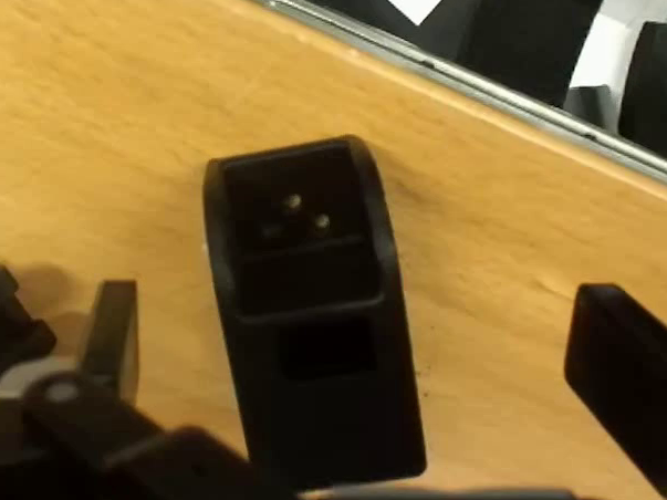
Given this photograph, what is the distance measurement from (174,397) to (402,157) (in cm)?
10.2

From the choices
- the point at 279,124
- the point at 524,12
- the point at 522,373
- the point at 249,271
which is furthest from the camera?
the point at 524,12

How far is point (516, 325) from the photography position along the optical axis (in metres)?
0.256

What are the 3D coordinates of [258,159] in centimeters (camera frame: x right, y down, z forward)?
(-2.1, -2.5, 22.3)

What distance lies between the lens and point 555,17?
46.0 centimetres

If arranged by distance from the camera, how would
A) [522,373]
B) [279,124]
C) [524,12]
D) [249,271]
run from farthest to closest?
[524,12], [522,373], [279,124], [249,271]

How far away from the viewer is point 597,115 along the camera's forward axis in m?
0.475

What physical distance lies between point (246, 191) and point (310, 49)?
0.043 metres

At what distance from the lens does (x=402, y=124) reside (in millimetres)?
231

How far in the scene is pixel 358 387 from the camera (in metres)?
0.207

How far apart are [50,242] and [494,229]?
0.130 metres

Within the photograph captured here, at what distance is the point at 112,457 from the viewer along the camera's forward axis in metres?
0.094

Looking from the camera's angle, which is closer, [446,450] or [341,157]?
[341,157]

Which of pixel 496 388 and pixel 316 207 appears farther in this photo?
pixel 496 388

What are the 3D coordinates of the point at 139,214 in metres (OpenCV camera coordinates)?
(-0.057, -0.010, 0.232)

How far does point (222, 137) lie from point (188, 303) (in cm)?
5.2

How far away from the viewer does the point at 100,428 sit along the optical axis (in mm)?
105

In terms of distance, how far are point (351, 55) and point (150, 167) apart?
2.54 inches

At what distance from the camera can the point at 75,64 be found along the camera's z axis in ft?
0.708

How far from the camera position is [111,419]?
0.349 ft

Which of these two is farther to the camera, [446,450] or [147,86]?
[446,450]

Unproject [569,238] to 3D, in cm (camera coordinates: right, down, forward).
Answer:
(6.6, -0.4, 24.8)

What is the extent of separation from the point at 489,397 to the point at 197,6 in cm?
14.7
